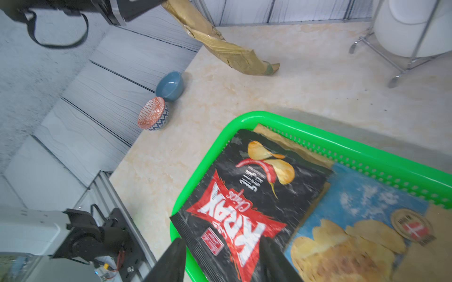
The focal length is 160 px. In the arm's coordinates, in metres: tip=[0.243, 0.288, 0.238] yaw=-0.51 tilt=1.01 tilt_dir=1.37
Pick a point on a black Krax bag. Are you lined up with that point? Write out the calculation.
Black Krax bag: pixel (244, 199)
Going straight down, the gripper lands at: (279, 239)
Error right in the image ~ -0.027 m
Error up in the image ~ 0.046 m
Image right, in the arm's axes = (cos(yaw), sin(yaw)) = (cos(-0.51), sin(-0.51)) = (0.873, -0.488)
Image up, in the arm's axes = (-sin(yaw), cos(yaw)) = (0.488, 0.873)
Move = error right * image right + error up * image up = -0.027 * (0.873, -0.488) + 0.046 * (0.488, 0.873) = (-0.001, 0.053) m
Target = tip + move = (0.243, 0.288) + (-0.001, 0.053) = (0.242, 0.341) m
Distance to move = sqrt((-0.001)**2 + 0.053**2) = 0.053 m
Lined up (within 0.02 m)? 0.053 >= 0.02, so no
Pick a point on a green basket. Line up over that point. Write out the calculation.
Green basket: pixel (203, 171)
Going straight down, the gripper lands at: (279, 239)
Error right in the image ~ -0.106 m
Error up in the image ~ 0.101 m
Image right, in the arm's axes = (cos(yaw), sin(yaw)) = (cos(-0.51), sin(-0.51)) = (0.873, -0.488)
Image up, in the arm's axes = (-sin(yaw), cos(yaw)) = (0.488, 0.873)
Move = error right * image right + error up * image up = -0.106 * (0.873, -0.488) + 0.101 * (0.488, 0.873) = (-0.043, 0.140) m
Target = tip + move = (0.243, 0.288) + (-0.043, 0.140) = (0.200, 0.428) m
Distance to move = sqrt((-0.043)**2 + 0.140**2) = 0.146 m
Lined up before the move (within 0.02 m)? 0.146 >= 0.02, so no
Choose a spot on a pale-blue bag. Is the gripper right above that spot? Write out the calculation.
Pale-blue bag: pixel (362, 207)
Going straight down, the gripper lands at: (279, 239)
Error right in the image ~ 0.105 m
Error up in the image ~ 0.030 m
Image right, in the arm's axes = (cos(yaw), sin(yaw)) = (cos(-0.51), sin(-0.51)) = (0.873, -0.488)
Image up, in the arm's axes = (-sin(yaw), cos(yaw)) = (0.488, 0.873)
Move = error right * image right + error up * image up = 0.105 * (0.873, -0.488) + 0.030 * (0.488, 0.873) = (0.106, -0.025) m
Target = tip + move = (0.243, 0.288) + (0.106, -0.025) = (0.349, 0.263) m
Distance to move = sqrt(0.106**2 + (-0.025)**2) = 0.109 m
Lined up (within 0.02 m)? 0.109 >= 0.02, so no
